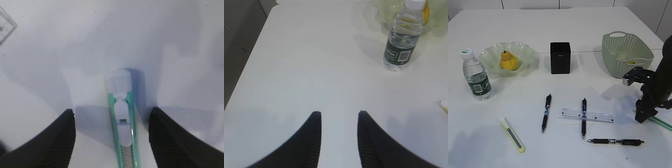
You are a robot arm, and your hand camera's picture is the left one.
<question>find the forward offset of the ruler located at (5, 26) from the fingertips along the approach axis</question>
<answer>Approximately 1.5 cm.</answer>
<question>Left or right: where is the ruler located at (5, 26) relative to the jaws?</question>
<answer>Left.</answer>
<question>how about the ruler located at (5, 26), up or down from the tool axis in the gripper cam?</question>
<answer>Up.</answer>
